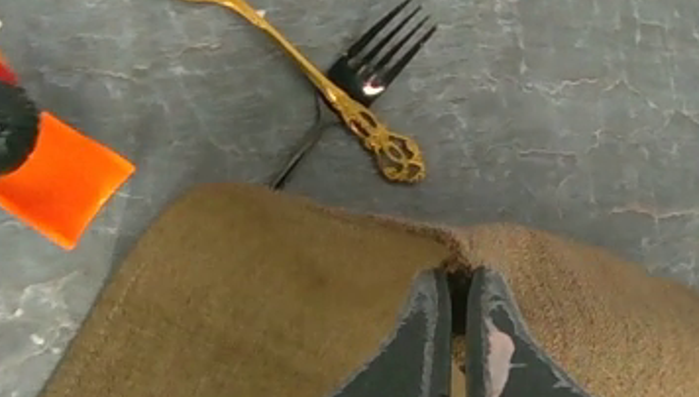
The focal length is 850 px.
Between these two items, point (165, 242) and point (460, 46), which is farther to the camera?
point (460, 46)

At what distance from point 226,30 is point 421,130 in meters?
0.09

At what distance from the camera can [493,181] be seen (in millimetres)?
393

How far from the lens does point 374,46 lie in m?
0.37

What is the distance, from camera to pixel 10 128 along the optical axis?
24.3 centimetres

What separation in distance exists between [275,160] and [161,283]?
0.07 meters

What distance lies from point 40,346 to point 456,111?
0.20m

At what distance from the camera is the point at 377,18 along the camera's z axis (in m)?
0.37

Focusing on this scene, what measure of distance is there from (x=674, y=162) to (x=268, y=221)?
0.753 feet

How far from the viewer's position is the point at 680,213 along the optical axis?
43.7 centimetres

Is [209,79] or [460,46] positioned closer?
[209,79]

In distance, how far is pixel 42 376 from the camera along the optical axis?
31.8cm

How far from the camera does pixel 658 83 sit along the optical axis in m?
0.43

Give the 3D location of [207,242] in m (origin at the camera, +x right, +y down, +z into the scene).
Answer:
(-0.052, 0.017, 0.332)

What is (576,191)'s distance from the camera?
411mm

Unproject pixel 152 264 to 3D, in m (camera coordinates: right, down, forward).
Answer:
(-0.071, 0.024, 0.328)

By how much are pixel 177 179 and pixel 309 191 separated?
2.08 inches

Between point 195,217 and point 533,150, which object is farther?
point 533,150

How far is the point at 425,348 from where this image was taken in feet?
0.35

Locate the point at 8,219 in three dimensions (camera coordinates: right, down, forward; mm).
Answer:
(-118, 7, 317)

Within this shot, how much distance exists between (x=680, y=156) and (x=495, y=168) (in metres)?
0.12
